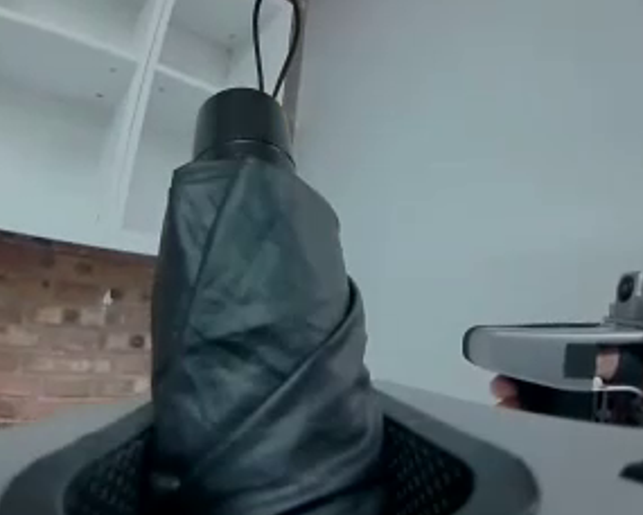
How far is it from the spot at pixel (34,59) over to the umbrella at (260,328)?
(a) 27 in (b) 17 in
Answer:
(a) 27 in
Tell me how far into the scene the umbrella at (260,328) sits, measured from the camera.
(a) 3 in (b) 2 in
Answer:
(a) 3 in
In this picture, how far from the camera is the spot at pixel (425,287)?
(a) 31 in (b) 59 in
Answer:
(a) 31 in
